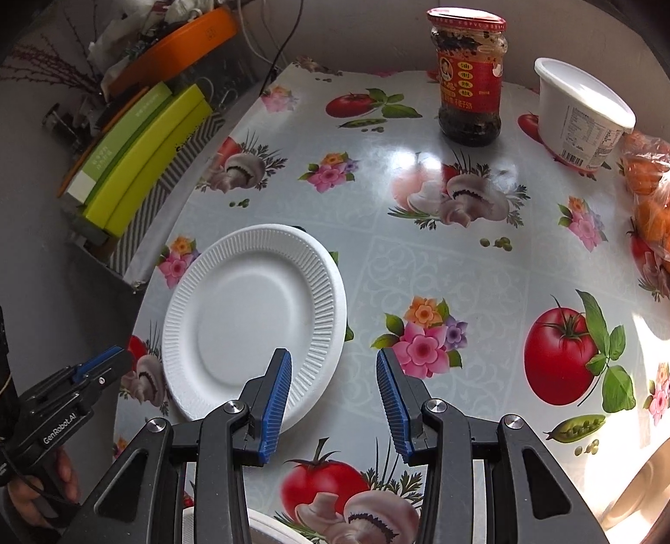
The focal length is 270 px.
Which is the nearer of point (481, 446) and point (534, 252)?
point (481, 446)

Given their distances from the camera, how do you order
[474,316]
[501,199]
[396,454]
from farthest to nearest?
[501,199] → [474,316] → [396,454]

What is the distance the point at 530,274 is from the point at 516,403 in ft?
0.294

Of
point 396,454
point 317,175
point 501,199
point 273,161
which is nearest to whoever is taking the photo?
point 396,454

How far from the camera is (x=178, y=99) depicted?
30.3 cm

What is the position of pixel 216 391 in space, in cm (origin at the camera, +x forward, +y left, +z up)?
(17.7, 9.2, -9.2)

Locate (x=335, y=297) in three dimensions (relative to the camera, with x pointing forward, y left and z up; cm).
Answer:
(17.0, 0.0, -1.6)

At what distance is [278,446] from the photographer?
0.154 m

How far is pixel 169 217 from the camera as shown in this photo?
32.4cm

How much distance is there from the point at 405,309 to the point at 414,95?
0.280 m

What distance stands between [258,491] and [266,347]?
0.115 meters

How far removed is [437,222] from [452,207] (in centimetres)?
2.1

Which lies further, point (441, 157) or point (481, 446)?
point (441, 157)

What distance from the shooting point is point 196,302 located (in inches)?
8.61

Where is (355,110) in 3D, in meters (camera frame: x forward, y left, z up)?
(0.289, -0.027, 0.203)

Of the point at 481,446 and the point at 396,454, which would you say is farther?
the point at 396,454

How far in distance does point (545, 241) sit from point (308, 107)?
0.325m

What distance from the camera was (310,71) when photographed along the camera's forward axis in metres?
0.336

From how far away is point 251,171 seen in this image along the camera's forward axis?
0.925 feet

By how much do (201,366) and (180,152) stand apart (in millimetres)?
341

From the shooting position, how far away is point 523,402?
0.121 meters

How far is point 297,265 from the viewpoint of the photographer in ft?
0.653

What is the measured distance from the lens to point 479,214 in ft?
0.603
